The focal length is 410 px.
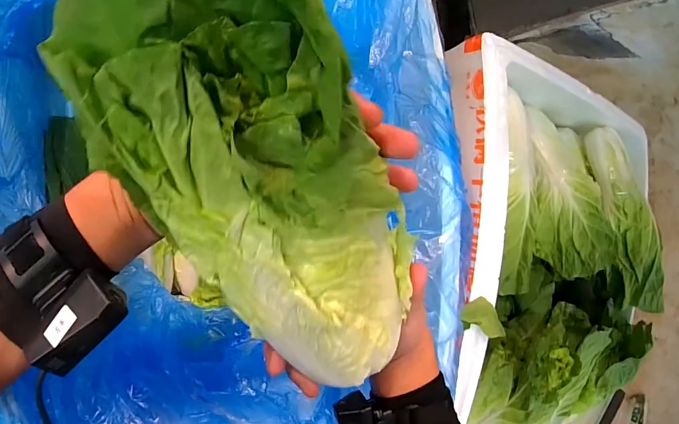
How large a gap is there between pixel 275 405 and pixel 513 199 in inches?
13.59

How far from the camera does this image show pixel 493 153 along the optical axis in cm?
41.6

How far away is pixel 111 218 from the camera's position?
0.213 meters

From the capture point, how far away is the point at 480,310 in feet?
1.334

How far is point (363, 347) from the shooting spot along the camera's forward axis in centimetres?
22.7

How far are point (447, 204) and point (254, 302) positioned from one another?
0.748ft

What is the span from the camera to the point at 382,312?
0.778 ft

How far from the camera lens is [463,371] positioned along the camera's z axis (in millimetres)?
416

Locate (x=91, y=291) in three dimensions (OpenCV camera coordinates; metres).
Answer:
(-0.131, 0.041, 0.189)

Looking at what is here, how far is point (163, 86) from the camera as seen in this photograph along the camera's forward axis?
13.7 centimetres

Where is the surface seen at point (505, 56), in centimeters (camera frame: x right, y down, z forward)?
(19.7, -17.5, 41.8)

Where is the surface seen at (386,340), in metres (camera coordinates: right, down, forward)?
(0.032, 0.078, 0.248)

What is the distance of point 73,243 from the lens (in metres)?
0.202

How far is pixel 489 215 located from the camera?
1.364 feet

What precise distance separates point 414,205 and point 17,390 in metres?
0.371

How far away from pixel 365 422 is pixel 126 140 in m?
0.289

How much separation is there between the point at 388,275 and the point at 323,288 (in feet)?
0.167
